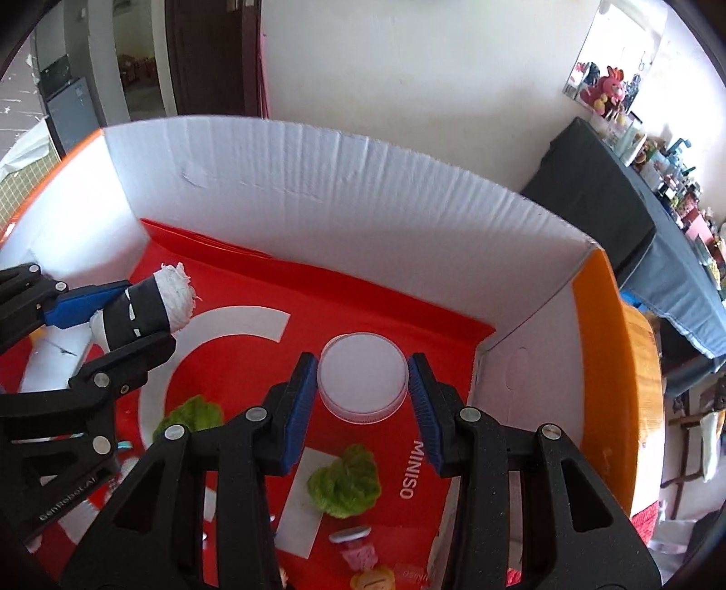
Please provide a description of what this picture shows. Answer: Black gripper fingers with blue pads hold a round white object above an open cardboard box containing a red MINISO bag and green leafy pieces, while another gripper at the left holds a white roll wrapped with black tape.
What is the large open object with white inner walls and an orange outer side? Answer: A cardboard box
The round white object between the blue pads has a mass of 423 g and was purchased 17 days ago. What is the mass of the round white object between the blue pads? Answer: The round white object has a mass of 423 g.
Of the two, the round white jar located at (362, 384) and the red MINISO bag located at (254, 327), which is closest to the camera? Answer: The round white jar
